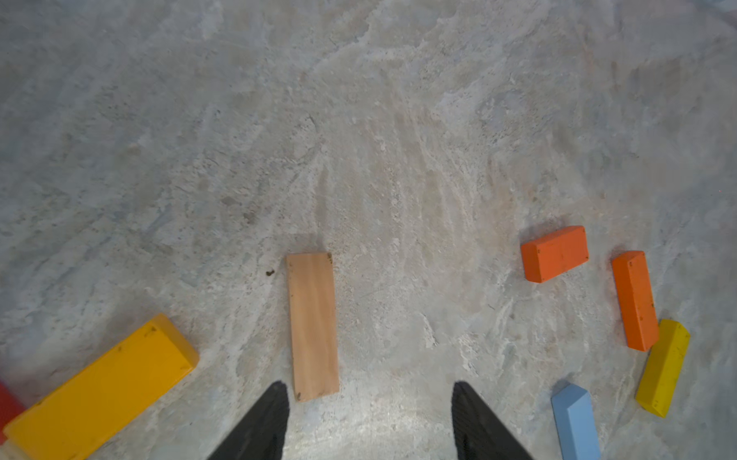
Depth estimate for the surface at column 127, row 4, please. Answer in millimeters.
about 136 millimeters

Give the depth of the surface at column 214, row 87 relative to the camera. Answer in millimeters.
about 149 millimeters

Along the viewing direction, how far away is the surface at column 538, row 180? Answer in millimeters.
about 235 millimeters

